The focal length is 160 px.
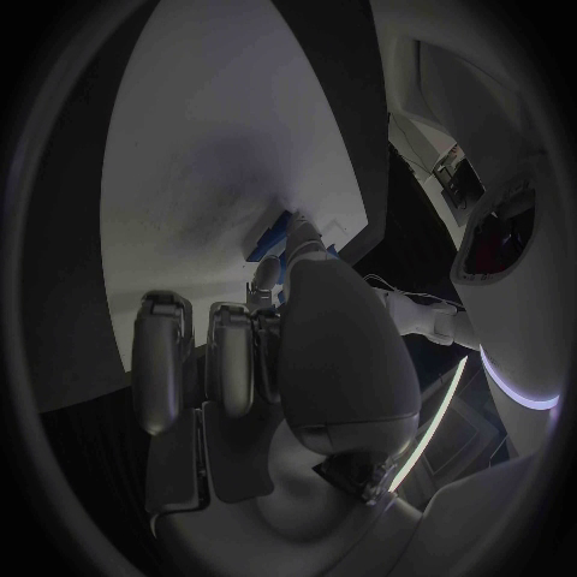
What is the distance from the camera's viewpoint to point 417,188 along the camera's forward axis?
3.118 ft

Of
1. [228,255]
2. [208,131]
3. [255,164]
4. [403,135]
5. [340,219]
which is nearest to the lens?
[208,131]

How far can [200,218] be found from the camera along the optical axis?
9.7 centimetres

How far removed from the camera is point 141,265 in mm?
88

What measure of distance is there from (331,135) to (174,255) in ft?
0.46

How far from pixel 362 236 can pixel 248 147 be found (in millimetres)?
389

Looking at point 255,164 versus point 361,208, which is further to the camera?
point 361,208

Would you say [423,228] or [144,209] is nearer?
[144,209]

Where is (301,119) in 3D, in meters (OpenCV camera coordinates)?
(0.010, -0.083, 0.079)

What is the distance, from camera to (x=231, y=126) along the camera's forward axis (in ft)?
0.21

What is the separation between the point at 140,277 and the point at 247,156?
105 millimetres

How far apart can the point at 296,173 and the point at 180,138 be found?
0.09 m

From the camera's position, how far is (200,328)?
0.759 ft

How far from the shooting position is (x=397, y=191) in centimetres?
105.9

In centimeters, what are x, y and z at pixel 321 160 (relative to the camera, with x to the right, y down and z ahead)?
(3.0, -8.5, 11.6)

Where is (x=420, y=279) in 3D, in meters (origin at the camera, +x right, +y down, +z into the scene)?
(1.082, -0.055, 1.029)

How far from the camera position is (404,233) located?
1073mm

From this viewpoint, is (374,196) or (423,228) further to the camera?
(423,228)

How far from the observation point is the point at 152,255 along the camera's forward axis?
90 millimetres

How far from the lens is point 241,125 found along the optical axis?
0.216 ft

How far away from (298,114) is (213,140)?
5.1cm

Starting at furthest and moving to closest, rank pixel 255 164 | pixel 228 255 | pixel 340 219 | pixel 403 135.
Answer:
pixel 403 135 > pixel 340 219 > pixel 228 255 > pixel 255 164

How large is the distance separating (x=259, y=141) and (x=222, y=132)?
2.3cm
